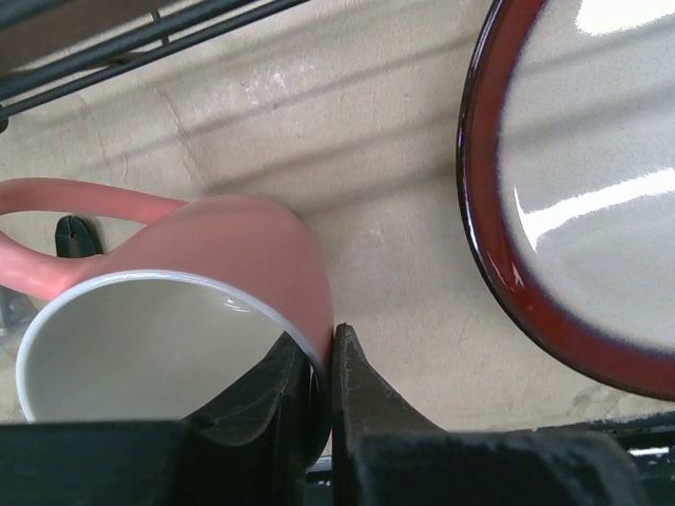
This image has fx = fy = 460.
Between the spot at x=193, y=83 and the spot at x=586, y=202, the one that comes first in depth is the spot at x=586, y=202.
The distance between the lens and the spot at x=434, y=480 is 1.2 in.
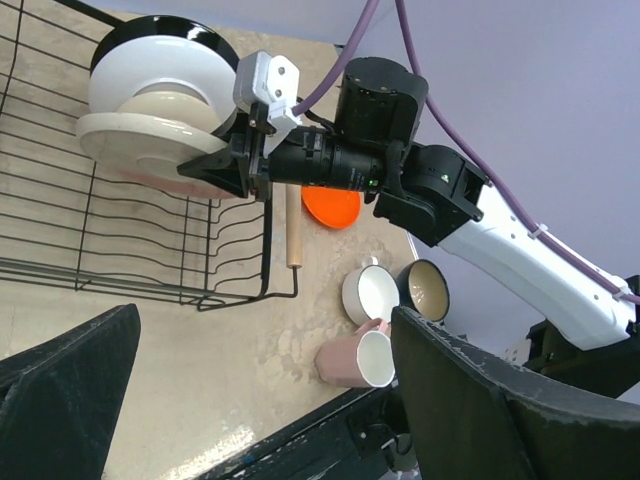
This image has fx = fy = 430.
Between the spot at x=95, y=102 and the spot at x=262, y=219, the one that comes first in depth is the spot at x=95, y=102.
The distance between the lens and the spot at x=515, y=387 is 3.2 in.
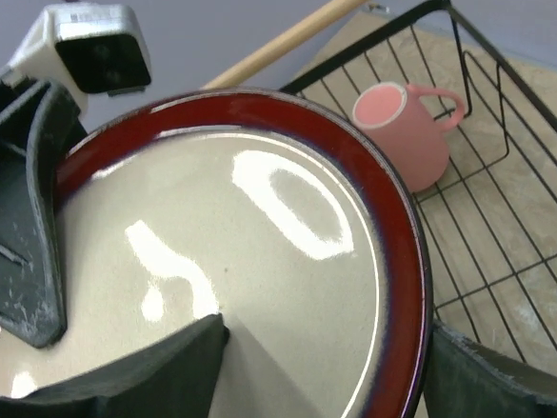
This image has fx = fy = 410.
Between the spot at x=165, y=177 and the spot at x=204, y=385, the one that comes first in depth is the spot at x=204, y=385.
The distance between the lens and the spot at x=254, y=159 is 6.8 in.
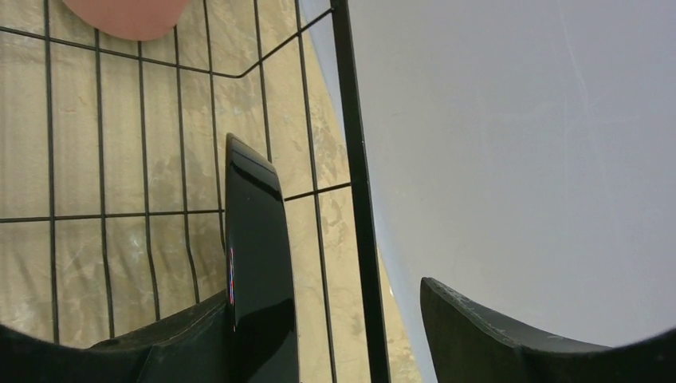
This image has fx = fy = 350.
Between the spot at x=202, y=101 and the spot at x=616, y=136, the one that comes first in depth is the spot at x=616, y=136.
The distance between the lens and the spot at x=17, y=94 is 8.8 in.
